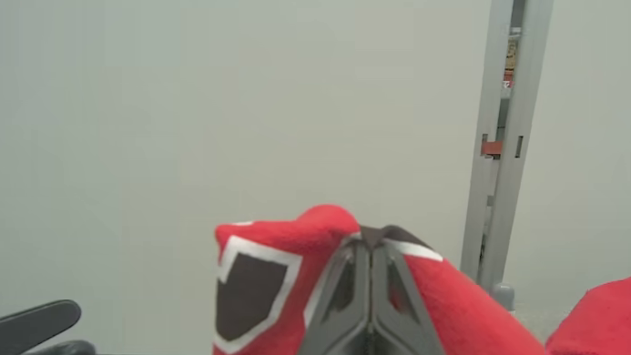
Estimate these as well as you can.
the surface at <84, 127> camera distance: 717 mm
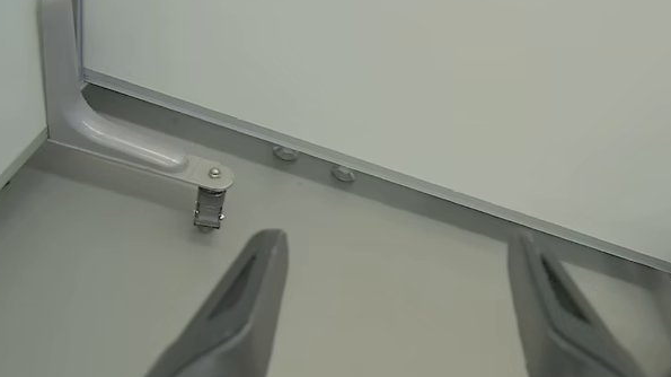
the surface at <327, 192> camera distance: 839 mm
